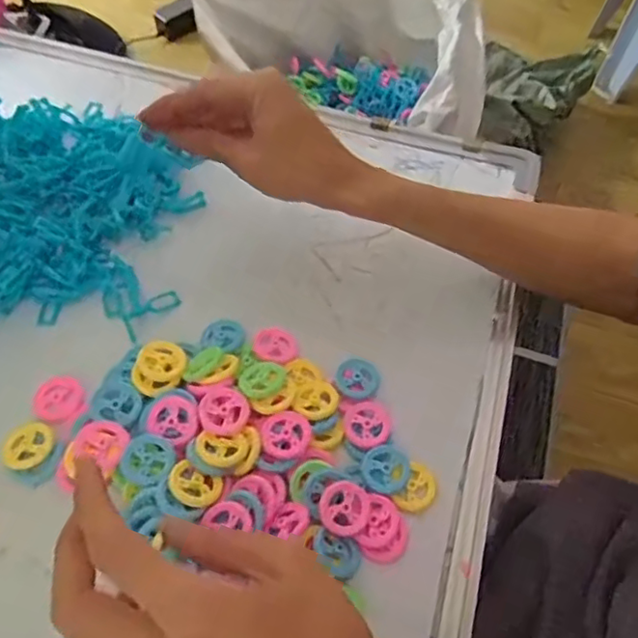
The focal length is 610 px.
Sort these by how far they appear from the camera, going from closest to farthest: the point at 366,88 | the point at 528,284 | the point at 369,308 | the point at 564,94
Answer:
the point at 528,284, the point at 369,308, the point at 366,88, the point at 564,94

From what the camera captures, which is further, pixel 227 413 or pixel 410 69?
pixel 410 69

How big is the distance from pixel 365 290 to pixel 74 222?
8.54 inches

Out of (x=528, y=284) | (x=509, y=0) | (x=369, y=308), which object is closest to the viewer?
(x=528, y=284)

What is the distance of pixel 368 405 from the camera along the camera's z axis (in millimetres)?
388

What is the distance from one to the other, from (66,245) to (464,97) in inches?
17.29

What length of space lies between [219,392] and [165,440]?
0.042 m

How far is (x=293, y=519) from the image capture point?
34.2cm

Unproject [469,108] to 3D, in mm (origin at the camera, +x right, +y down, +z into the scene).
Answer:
(164, -228, 653)

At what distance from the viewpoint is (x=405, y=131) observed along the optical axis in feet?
1.747

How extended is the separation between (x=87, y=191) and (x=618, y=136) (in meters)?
1.123

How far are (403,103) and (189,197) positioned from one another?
1.300 feet

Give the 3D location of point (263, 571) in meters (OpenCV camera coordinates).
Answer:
(-0.022, 0.100, 0.242)

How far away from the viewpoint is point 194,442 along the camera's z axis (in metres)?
0.361

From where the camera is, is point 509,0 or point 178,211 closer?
point 178,211

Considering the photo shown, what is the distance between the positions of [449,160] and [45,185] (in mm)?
321

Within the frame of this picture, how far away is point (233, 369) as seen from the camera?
1.293 ft

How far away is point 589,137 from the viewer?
1.164m

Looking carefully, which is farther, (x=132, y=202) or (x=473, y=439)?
(x=132, y=202)

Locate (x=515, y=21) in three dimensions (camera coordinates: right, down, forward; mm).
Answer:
(553, -833, 1676)

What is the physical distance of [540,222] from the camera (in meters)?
0.390

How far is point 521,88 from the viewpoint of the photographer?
3.658ft

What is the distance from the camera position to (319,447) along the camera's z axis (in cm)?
37.2
